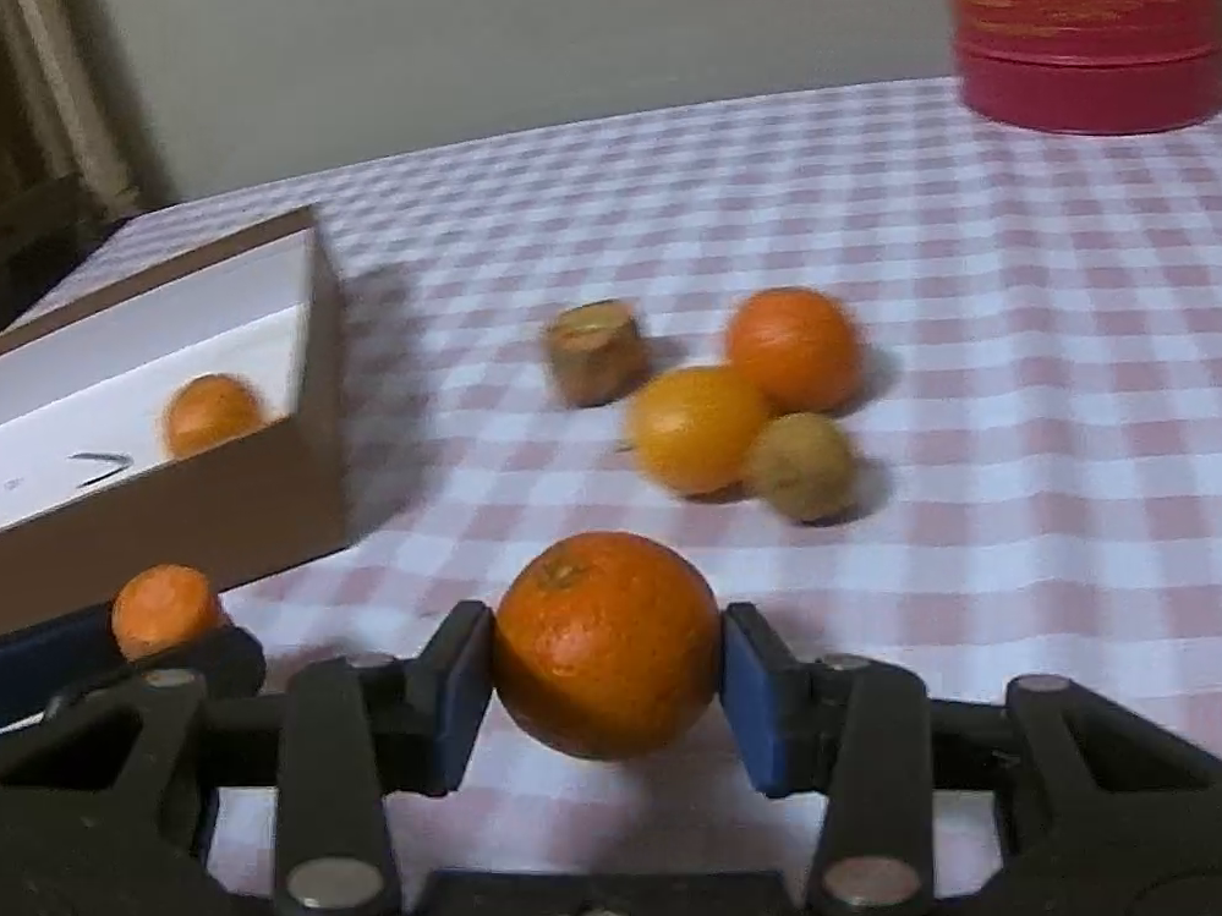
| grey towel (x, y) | Not in the image |
| pixel of the box | (x=263, y=508) |
| brown stub visible | Yes |
